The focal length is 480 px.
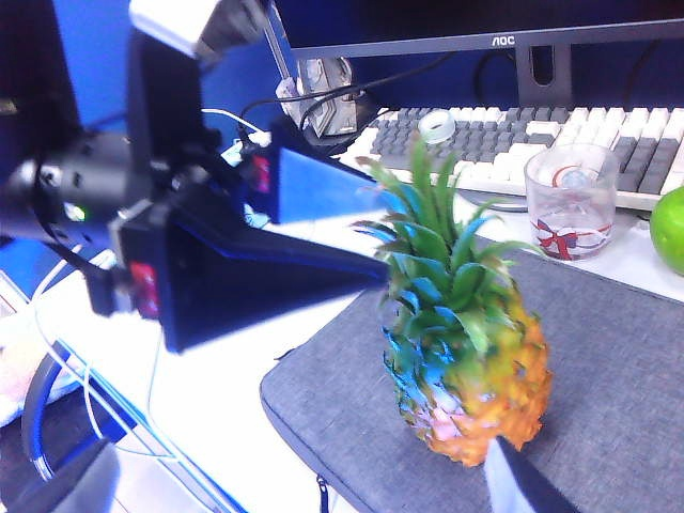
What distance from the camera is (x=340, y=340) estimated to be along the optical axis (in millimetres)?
450

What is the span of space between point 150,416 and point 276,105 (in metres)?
0.68

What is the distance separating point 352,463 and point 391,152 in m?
0.45

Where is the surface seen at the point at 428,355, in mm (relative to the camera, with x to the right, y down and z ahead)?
(44, 55, 268)

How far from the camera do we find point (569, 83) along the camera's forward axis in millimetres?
584

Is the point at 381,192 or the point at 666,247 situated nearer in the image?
the point at 381,192

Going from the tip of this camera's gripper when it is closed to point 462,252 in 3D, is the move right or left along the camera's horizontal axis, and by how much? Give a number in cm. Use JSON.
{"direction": "right", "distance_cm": 6.5}

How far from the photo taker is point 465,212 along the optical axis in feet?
1.93

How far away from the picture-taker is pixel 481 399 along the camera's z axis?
276 millimetres

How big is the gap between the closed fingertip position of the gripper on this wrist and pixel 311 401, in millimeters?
321

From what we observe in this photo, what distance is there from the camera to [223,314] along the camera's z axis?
0.19 meters

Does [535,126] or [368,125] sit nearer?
[535,126]

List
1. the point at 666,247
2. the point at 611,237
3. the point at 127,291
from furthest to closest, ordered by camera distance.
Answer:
the point at 611,237 → the point at 666,247 → the point at 127,291

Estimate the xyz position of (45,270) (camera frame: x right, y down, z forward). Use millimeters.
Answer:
(-456, 24, 737)

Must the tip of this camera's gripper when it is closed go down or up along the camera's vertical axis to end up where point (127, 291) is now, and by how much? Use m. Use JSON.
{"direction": "up", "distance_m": 0.025}

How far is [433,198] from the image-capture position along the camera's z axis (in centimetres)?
24.2

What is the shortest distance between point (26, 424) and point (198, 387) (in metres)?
0.49

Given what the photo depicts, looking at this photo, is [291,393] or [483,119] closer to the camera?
[291,393]

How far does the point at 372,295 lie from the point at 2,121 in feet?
1.11

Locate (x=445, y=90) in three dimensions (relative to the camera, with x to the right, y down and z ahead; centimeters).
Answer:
(14.7, -25.0, 74.0)

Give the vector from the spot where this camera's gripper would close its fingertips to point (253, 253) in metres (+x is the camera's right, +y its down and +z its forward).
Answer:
(-0.026, -0.038, 0.082)

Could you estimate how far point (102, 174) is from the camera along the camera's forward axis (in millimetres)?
210

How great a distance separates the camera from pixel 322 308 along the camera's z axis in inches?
20.67

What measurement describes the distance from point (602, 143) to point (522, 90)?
0.14 meters

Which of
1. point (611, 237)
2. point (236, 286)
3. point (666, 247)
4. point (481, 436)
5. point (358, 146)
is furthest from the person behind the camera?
point (358, 146)

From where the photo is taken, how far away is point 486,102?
71.3 centimetres

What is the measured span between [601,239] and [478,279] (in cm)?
27.6
